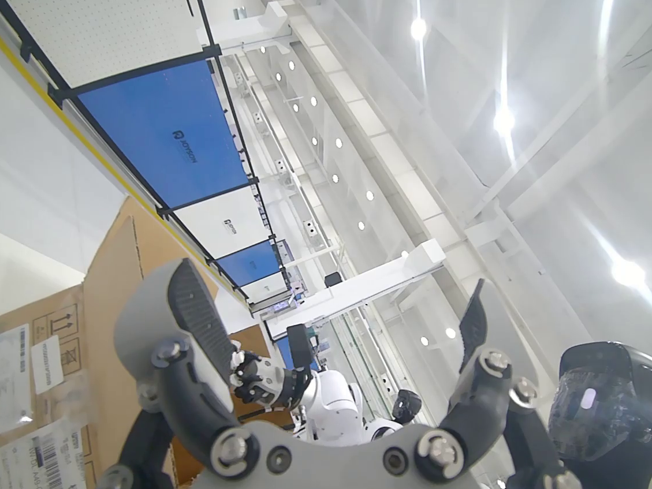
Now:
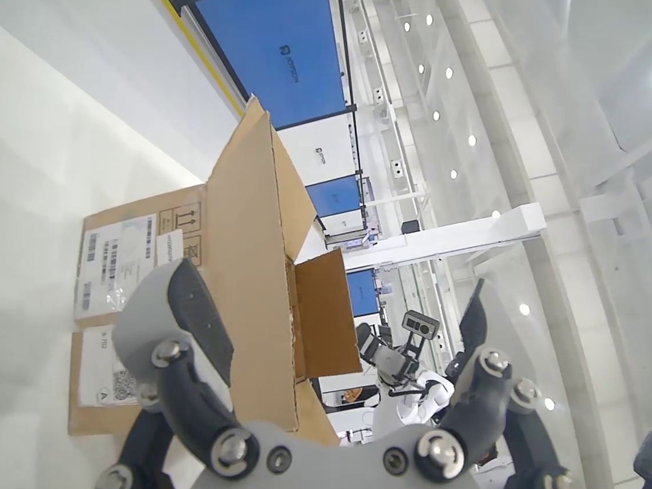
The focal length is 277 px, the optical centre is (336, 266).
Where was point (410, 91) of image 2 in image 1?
[309, 160]
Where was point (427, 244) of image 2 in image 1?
[351, 292]
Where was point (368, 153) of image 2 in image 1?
[279, 217]
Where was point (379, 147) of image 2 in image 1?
[289, 211]
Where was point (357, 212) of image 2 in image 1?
[278, 274]
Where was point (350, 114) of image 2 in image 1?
[254, 185]
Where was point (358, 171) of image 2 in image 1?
[272, 236]
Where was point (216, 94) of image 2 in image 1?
[110, 180]
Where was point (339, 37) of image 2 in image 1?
[231, 119]
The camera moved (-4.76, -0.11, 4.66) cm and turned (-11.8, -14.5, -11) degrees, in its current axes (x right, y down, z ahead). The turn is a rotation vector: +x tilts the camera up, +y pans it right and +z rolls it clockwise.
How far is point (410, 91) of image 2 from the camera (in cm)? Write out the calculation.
Same point in image 1: (309, 160)
Lens distortion: small
Without the rotation = (309, 160) rotated by (11.8, 14.5, 11) degrees = (410, 89)
Parallax in y = 89 - 91 = -2 px, too small to triangulate
Depth by eye ≈ 662.3 cm
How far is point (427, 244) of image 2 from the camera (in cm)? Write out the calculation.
Same point in image 1: (351, 292)
Lens distortion: small
Without the rotation = (351, 292) rotated by (11.8, 14.5, 11) degrees = (424, 244)
Parallax in x = 424 - 427 = -3 px, too small to triangulate
Depth by eye ≈ 591.1 cm
